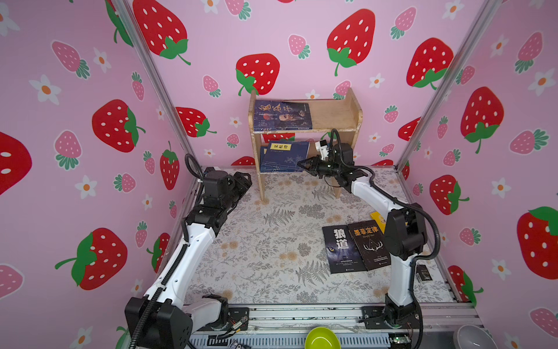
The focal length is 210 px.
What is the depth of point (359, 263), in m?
0.875
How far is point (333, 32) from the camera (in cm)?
77.2
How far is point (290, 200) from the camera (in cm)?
110.0
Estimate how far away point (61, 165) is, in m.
0.522
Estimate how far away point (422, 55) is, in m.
0.839
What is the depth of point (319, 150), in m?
0.848
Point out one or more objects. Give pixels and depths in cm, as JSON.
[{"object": "small black card box", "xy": [425, 276], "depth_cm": 83.4}, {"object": "black antler cover book", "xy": [366, 235], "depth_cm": 94.6}, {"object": "black wolf cover book", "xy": [343, 256], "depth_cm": 88.6}]
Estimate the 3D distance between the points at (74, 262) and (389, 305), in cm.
90.4
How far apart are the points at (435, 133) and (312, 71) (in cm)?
62.8
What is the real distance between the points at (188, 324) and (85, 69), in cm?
71.5
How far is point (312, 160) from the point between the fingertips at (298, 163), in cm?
7.2
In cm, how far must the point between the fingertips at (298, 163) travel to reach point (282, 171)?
8.1
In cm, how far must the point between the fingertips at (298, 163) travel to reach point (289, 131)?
15.9
